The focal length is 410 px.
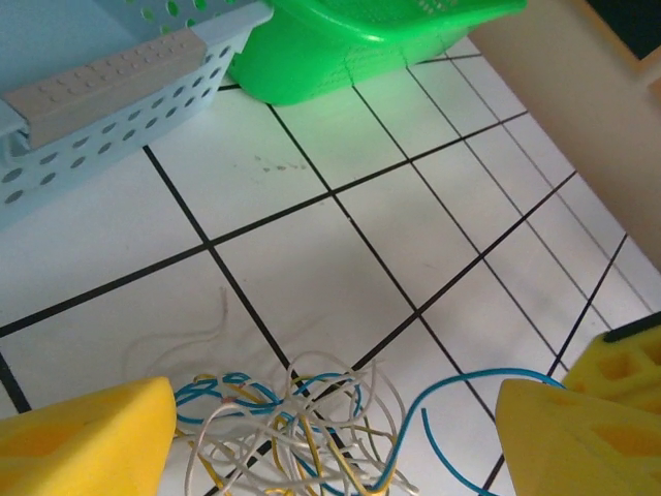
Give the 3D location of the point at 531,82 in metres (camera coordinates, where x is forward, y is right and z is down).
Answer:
(0.576, 0.289, -0.239)

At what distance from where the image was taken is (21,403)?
151 mm

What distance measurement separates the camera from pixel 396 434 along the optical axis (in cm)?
22.0

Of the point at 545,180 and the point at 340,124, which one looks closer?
the point at 340,124

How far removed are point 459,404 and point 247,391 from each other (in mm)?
137

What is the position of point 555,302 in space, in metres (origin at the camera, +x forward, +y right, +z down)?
(0.359, 0.200, 0.046)

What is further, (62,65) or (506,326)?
(506,326)

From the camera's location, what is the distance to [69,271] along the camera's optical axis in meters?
0.18

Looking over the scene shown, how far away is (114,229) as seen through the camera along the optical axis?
0.648 feet

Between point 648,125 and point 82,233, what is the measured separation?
0.63m

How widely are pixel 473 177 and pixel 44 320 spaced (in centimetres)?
35.2

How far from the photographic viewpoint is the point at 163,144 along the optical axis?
0.768ft

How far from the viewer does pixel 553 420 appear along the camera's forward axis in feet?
0.24

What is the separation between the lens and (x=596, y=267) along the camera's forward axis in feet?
1.40

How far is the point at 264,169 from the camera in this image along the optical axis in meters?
0.26

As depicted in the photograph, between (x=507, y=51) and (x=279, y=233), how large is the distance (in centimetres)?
52.1

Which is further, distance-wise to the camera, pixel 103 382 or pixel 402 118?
pixel 402 118

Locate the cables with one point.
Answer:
[300, 424]
